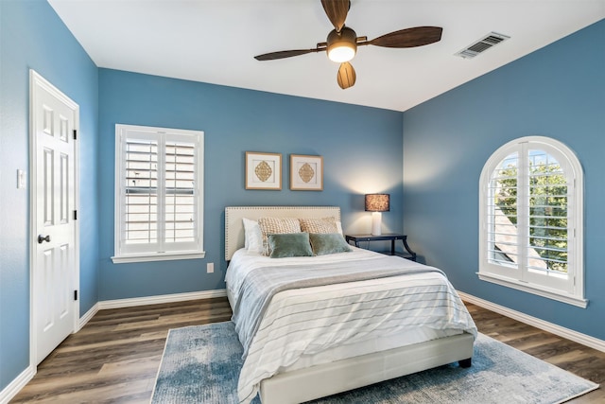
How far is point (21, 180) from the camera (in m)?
1.966
